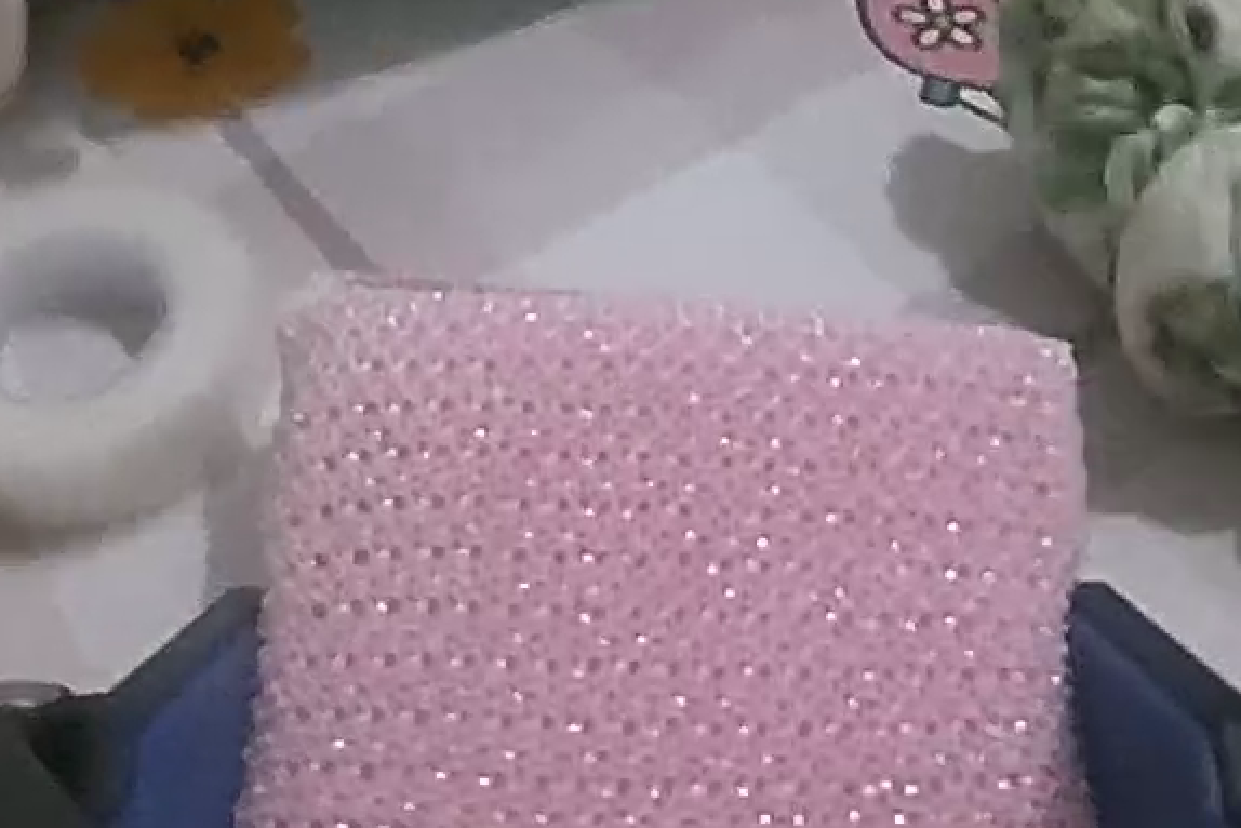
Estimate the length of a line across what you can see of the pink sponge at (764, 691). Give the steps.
True size ≈ 6.5 cm
Edges: (263, 695), (1063, 690)
Apparent size = √((1063 - 263)² + (695 - 690)²) = 800 px
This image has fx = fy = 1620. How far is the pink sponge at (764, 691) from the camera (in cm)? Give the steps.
Depth = focal length · true size / apparent size = 1620 · 6.5 / 800 = 13.2 cm
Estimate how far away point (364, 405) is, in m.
0.136
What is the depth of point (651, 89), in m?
0.228
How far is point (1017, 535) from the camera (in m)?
0.133
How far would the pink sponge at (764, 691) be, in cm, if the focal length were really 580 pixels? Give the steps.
Depth = focal length · true size / apparent size = 580 · 6.5 / 800 = 4.7 cm
